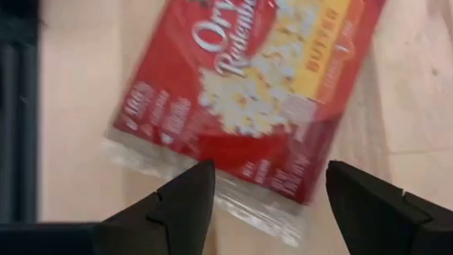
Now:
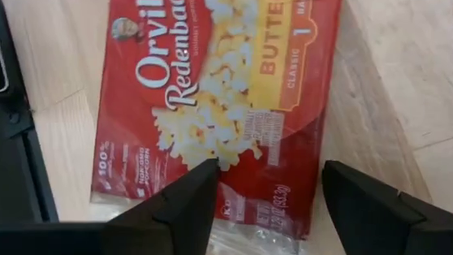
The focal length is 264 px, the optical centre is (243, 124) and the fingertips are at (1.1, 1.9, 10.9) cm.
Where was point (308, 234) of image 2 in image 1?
[312, 202]
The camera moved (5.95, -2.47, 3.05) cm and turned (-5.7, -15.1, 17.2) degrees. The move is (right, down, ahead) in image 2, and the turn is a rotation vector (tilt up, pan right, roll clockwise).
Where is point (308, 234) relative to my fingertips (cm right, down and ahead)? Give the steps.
Match in image 1: (312, 202)
Lens distortion: small
With the camera's turn undone = (312, 202) rotated by (5.7, 15.1, -17.2) degrees = (410, 145)
Shift in x = 410 − 308 = 102 px
Pixels from centre = 410 − 243 = 167 px
Depth = (focal length × move right − pixels from centre × move ahead) ÷ shift = (264 × 5.95 − 167 × 3.05) ÷ 102 = (1570.8 − 509.35) ÷ 102 = 1061.45 ÷ 102 = 10.4 cm
Right of the camera = (x − centre x) × depth ÷ focal length = (308 − 243) × 10.4 ÷ 264 = 2.6 cm
Down from the camera = (y − centre y) × depth ÷ focal length = (234 − 124) × 10.4 ÷ 264 = 4.3 cm
From the fingertips = (right, down, depth) − fingertips = (2.6, 4.3, 10.4) − (1.1, 1.9, 10.9) = (1.5, 2.4, -0.5) cm
Would the fingertips close on that exact spot? no
